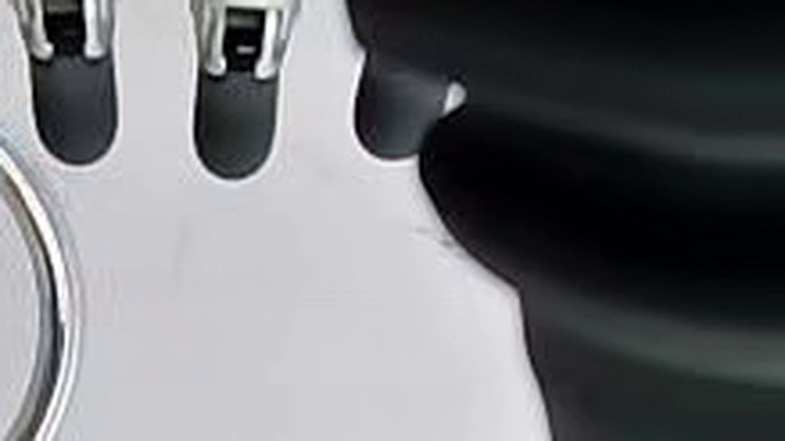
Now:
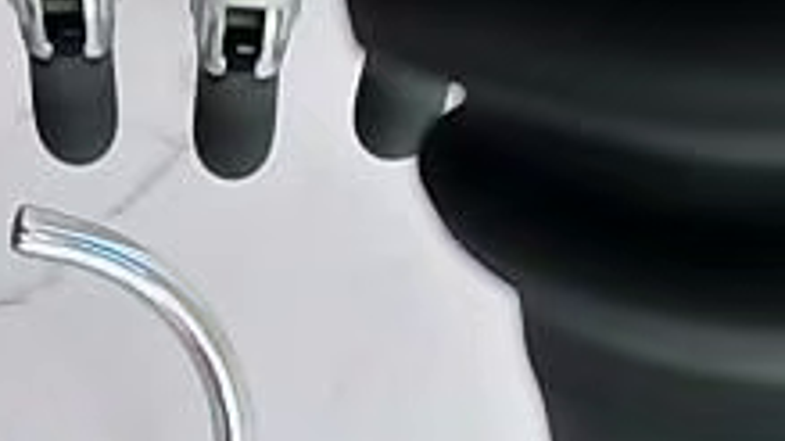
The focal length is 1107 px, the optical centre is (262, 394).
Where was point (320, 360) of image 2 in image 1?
[158, 227]
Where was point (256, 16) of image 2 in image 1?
on the gripper
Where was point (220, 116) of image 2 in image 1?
on the gripper
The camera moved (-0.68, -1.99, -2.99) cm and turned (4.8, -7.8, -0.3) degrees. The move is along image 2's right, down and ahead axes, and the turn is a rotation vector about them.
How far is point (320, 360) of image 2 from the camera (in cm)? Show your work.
In image 1: (158, 227)
Lens distortion: small
Without the rotation = (158, 227) rotated by (-4.8, 7.8, 0.3) degrees = (310, 321)
Shift in y = 321 - 360 = -39 px
Pixels from centre = 321 - 394 = -73 px
Depth = (focal length * move down - pixels from centre * move ahead) / shift = (1107 * (-1.99) - (-73) * (-2.99)) / (-39) = (-2202.93 - 218.27) / (-39) = -2421.2 / (-39) = 62.1 cm
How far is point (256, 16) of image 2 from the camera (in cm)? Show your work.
In image 1: it moves with the camera, so can't triangulate
Depth ≈ 14.2 cm
